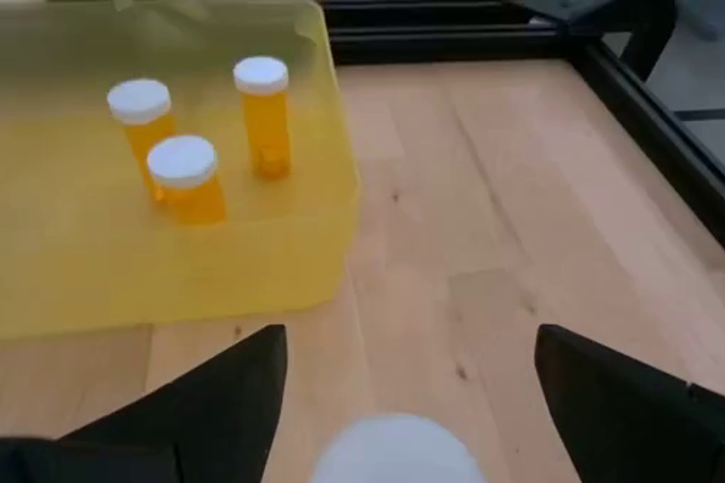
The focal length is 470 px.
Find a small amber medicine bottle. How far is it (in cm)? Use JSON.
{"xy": [263, 77], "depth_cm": 22.7}
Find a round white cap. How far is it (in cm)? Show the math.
Pixel: (397, 470)
Endpoints: (317, 466), (477, 466)
Apparent size = 477 - 317 = 160 px
Real size: about 3.9 cm
Distance = focal length * real size / apparent size = 470 * 3.9 / 160 = 11.5 cm
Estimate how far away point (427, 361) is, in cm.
20.6
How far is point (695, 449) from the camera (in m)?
0.06
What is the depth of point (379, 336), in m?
0.21
